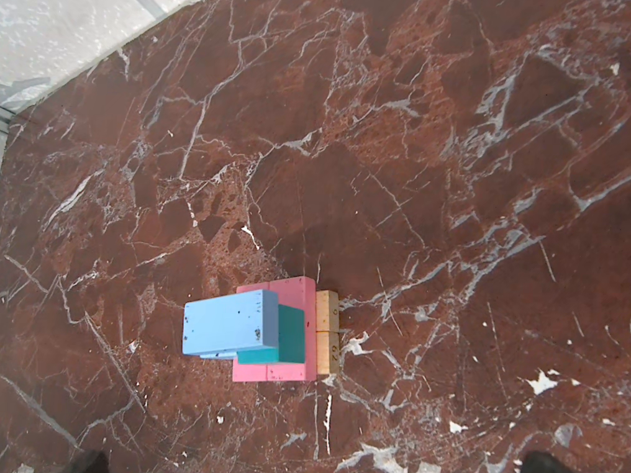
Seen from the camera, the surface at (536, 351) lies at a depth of 221 mm.
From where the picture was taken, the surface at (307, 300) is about 270 mm away.
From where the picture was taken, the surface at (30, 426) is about 437 mm away.
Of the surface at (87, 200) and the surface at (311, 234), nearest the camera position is the surface at (311, 234).
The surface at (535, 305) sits 227 mm from the camera.
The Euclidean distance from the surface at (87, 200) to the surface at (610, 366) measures 507 mm.
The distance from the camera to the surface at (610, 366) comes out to 204 mm.
